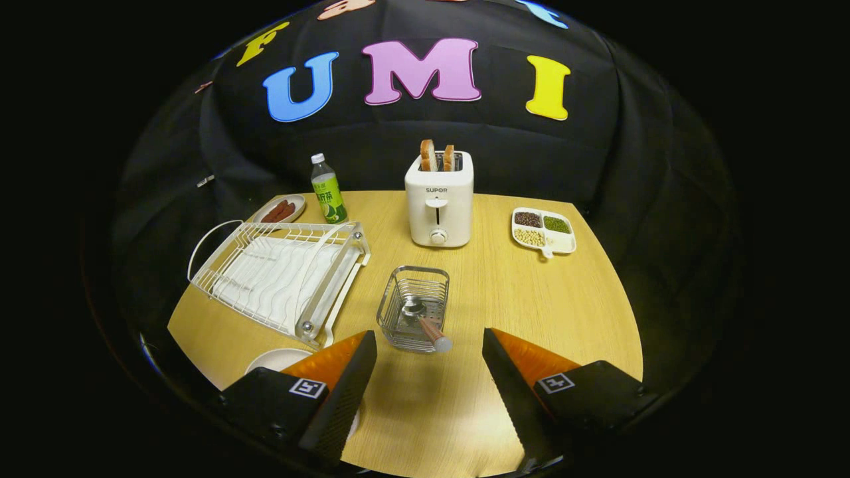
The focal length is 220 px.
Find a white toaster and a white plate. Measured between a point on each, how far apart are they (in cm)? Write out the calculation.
White toaster: at (438, 190), depth ≈ 33.8 cm
White plate: at (293, 198), depth ≈ 62.3 cm
Gap across the image ≈ 48.8 cm
Depth gap = 62.3 − 33.8 = 28.5 cm
Total distance = √(gap across the image² + depth gap²) = √(48.8² + 28.5²) = 56.5 cm
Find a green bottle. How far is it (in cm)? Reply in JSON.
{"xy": [326, 186], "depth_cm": 42.6}
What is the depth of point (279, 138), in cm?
55.7
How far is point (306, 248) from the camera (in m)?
0.423
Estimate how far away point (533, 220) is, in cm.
46.8
